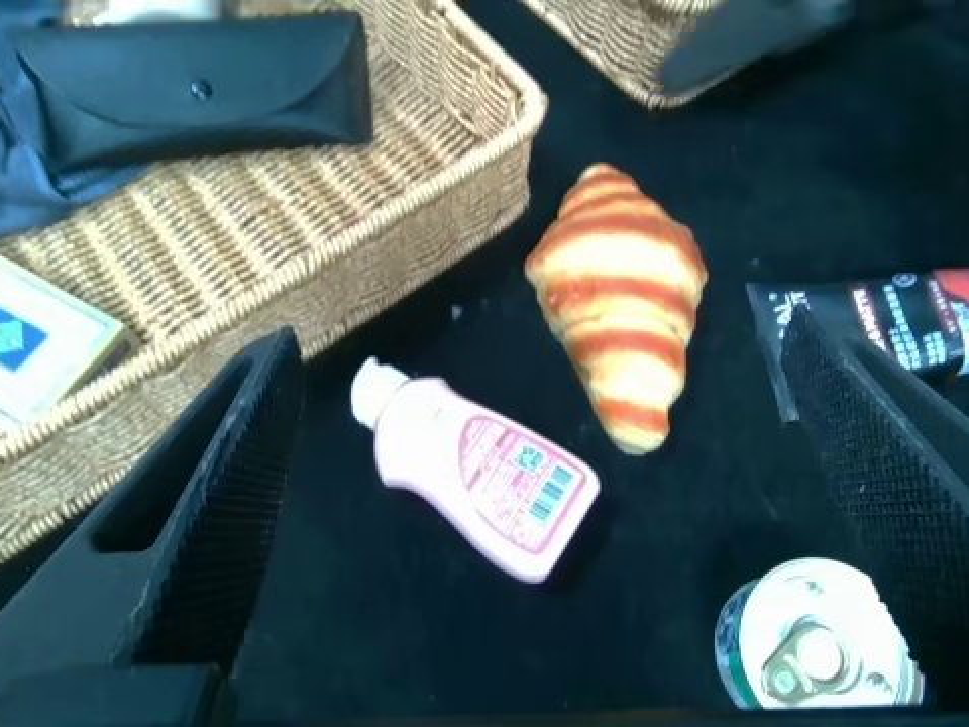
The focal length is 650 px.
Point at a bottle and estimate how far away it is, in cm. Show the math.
Position in the image: (505, 483)
Edges: (352, 396), (573, 534)
Size in the image = sqrt((573 - 352)^2 + (534 - 396)^2) = 261 px
Physical size: about 11.0 cm
Depth = focal length * physical size / size in the image = 650 * 11.0 / 261 = 27.4 cm
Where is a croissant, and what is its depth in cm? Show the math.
Position in the image: (616, 273)
Edges: (561, 340), (703, 264)
Size in the image = sqrt((703 - 561)^2 + (340 - 264)^2) = 161 px
Physical size: about 7.7 cm
Depth = focal length * physical size / size in the image = 650 * 7.7 / 161 = 31.1 cm
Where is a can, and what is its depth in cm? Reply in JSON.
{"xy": [810, 645], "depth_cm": 23.7}
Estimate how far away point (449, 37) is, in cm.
32.9
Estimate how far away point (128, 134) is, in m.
0.325
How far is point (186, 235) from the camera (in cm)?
33.3
